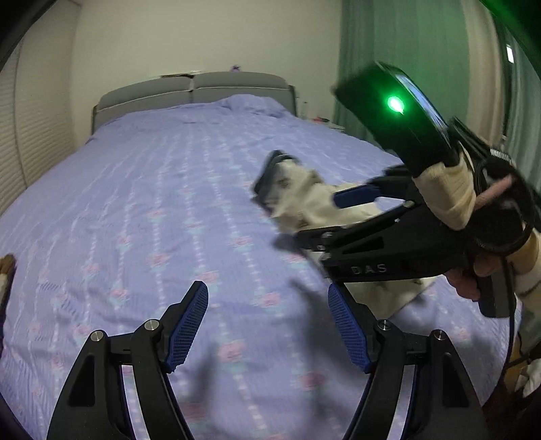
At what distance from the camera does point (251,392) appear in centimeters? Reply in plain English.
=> I'd estimate 12 cm.
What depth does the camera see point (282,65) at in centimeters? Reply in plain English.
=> About 162 cm from the camera.
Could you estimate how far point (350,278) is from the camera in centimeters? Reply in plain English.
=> Depth: 11 cm.
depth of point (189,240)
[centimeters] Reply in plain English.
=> It's 24 cm away.
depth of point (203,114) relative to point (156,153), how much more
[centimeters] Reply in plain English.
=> About 58 cm.
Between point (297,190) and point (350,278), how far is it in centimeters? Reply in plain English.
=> approx 15 cm
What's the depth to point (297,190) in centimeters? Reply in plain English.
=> Around 24 cm.
